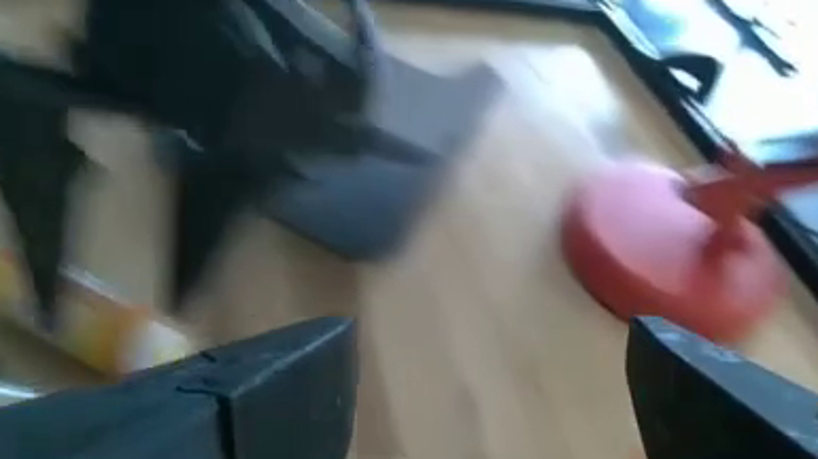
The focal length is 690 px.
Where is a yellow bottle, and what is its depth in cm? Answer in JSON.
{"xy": [115, 338], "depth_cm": 29.5}
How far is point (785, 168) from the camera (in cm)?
39.2
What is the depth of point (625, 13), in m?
0.718
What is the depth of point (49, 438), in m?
0.054
